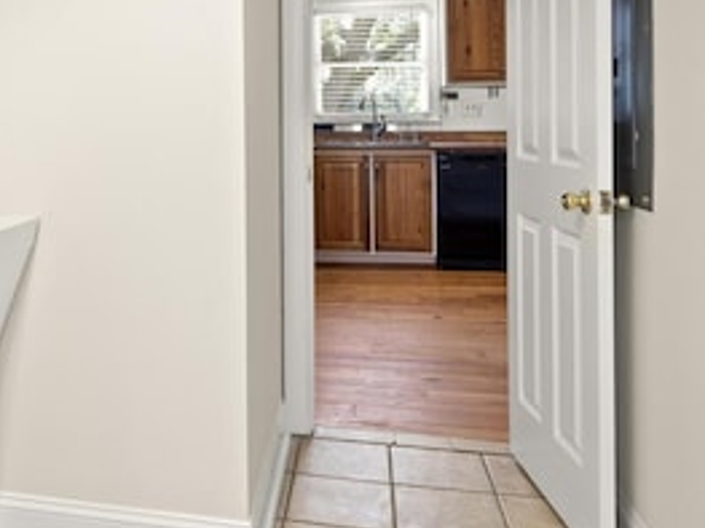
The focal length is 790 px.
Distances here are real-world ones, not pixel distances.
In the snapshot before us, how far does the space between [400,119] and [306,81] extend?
399cm

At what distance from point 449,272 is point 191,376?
4361 mm

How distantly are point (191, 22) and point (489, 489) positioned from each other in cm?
175

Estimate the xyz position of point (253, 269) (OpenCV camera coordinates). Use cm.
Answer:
(-28, 1, 217)

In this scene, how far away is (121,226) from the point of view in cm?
201

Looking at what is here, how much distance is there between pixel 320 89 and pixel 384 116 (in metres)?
0.59

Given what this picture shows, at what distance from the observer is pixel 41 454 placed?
2103mm

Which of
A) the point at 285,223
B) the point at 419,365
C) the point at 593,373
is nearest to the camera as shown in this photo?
the point at 593,373

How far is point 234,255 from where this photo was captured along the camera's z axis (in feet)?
6.64

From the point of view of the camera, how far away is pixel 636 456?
2.34 metres

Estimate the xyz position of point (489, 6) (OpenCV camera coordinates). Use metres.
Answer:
(1.05, -2.05, 6.45)

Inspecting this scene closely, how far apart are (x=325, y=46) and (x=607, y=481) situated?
520 centimetres

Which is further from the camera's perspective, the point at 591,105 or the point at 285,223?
the point at 285,223

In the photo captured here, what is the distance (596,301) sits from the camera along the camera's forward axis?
2.23 m

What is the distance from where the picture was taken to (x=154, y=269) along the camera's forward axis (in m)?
2.02

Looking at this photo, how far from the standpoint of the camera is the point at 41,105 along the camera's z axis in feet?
6.41

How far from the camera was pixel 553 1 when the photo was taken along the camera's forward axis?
7.91 ft

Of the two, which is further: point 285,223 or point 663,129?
point 285,223

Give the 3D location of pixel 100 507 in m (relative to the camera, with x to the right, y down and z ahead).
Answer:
(-0.68, 0.65, 2.11)

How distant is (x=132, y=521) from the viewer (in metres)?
2.11

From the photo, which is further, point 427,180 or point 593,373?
point 427,180

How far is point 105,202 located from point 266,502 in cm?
99

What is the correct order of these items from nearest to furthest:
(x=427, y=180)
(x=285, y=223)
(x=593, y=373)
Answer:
(x=593, y=373)
(x=285, y=223)
(x=427, y=180)
